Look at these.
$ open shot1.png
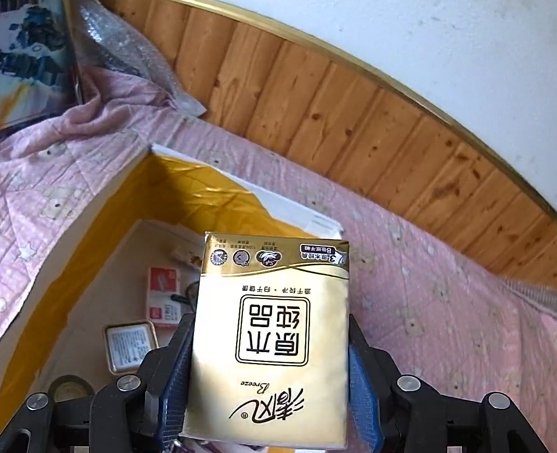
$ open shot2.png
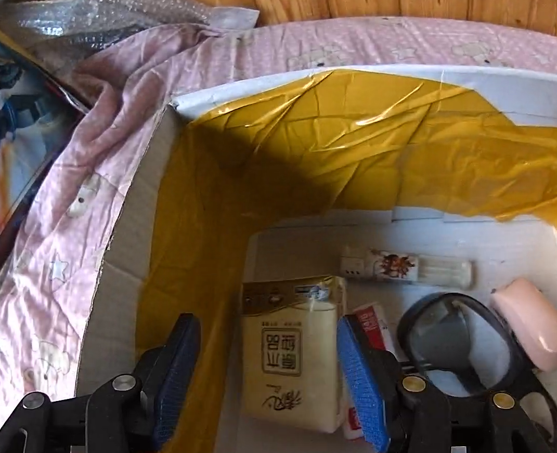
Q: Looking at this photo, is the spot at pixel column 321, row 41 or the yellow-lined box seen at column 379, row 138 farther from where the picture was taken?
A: The spot at pixel column 321, row 41.
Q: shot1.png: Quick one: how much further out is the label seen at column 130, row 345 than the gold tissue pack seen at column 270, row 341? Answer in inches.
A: Close to 5.4 in.
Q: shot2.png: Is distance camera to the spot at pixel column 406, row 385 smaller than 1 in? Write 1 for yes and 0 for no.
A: 0
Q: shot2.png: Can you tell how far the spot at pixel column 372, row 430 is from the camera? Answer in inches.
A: About 2.7 in from the camera.
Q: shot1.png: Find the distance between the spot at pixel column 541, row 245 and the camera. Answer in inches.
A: 22.9 in.
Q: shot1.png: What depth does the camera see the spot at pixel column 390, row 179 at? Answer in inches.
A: That's 23.8 in.
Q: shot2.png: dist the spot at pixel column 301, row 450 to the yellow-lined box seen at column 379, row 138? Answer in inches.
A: Looks like 6.6 in.
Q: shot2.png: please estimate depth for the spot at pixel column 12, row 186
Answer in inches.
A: It's about 10.6 in away.
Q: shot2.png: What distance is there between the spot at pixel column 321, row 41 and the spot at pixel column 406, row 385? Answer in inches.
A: Straight line: 13.3 in.
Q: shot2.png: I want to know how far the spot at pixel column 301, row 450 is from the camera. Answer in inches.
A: It's 5.9 in away.
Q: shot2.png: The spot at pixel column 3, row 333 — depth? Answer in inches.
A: I'd estimate 9.0 in.
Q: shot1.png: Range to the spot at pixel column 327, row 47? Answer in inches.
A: Close to 18.8 in.
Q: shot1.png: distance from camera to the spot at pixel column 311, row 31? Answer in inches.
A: 18.6 in or so.
